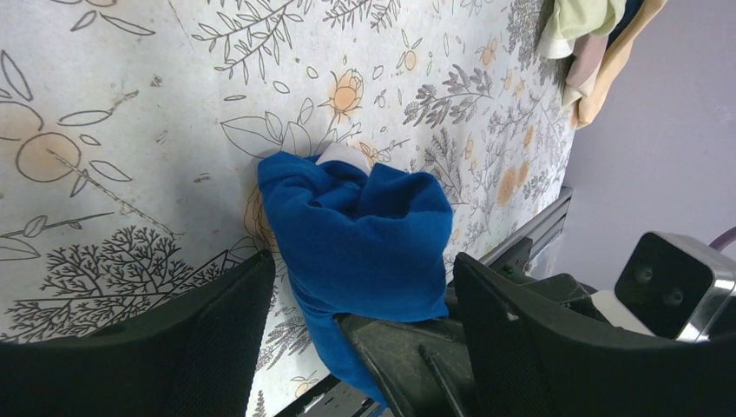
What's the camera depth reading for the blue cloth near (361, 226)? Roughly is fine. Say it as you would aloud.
twelve centimetres

